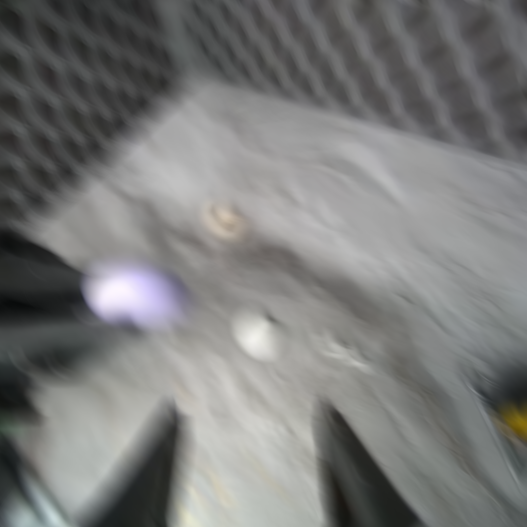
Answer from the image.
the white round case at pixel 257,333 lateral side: right
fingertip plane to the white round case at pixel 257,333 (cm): 23.0
